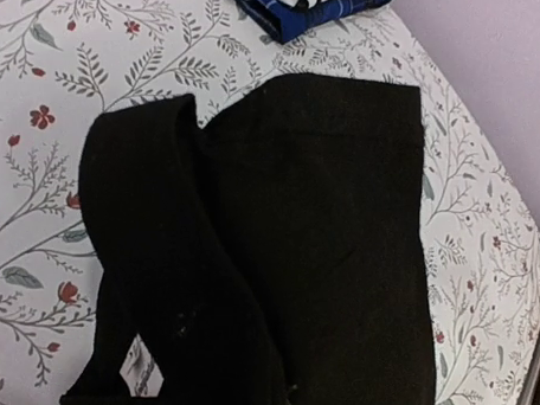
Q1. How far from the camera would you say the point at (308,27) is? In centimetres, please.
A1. 36.5 cm.

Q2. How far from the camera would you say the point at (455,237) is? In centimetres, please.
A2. 38.6 cm.

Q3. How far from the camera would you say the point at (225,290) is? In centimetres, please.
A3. 10.5 cm.

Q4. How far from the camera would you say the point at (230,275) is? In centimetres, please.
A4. 10.5 cm.

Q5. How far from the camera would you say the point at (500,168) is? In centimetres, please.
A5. 51.1 cm.

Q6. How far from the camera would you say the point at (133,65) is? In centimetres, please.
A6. 26.8 cm.

